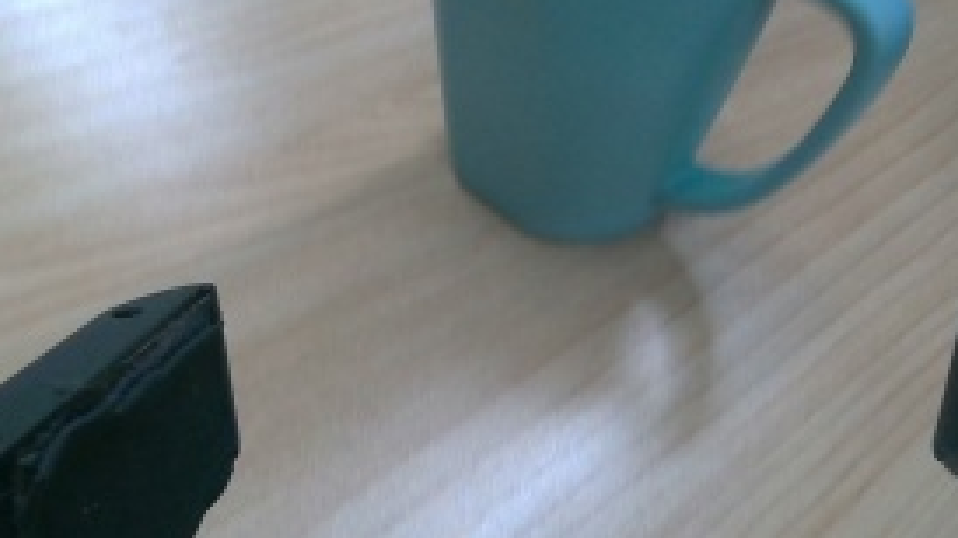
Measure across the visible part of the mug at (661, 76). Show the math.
Actual size: about 10.4 cm
Edge pixels: (442, 76), (886, 76)
Size in pixels = 886 - 442 = 444 px
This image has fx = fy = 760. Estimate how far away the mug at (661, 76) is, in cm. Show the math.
Distance from the camera = focal length * actual size / size in pixels = 760 * 10.4 / 444 = 17.8 cm
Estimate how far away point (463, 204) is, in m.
0.222
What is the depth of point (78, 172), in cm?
21.2
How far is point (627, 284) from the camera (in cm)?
21.3
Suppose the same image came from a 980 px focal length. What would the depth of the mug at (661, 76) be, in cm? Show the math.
Distance from the camera = focal length * actual size / size in pixels = 980 * 10.4 / 444 = 23.0 cm
